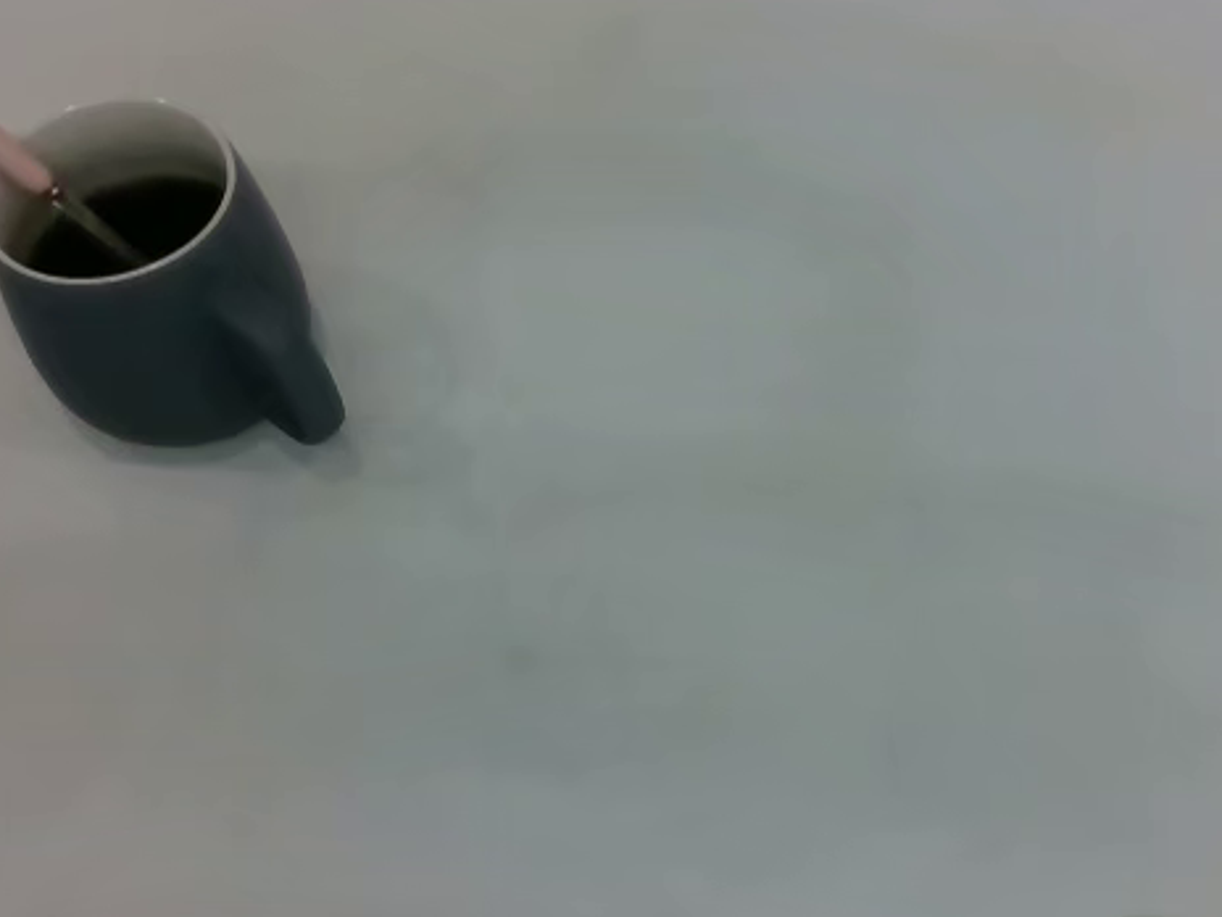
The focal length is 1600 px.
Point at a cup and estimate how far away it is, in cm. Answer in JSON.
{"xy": [177, 351], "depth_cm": 53.3}
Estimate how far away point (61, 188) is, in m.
0.528
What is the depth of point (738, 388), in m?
0.579
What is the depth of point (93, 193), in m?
0.553
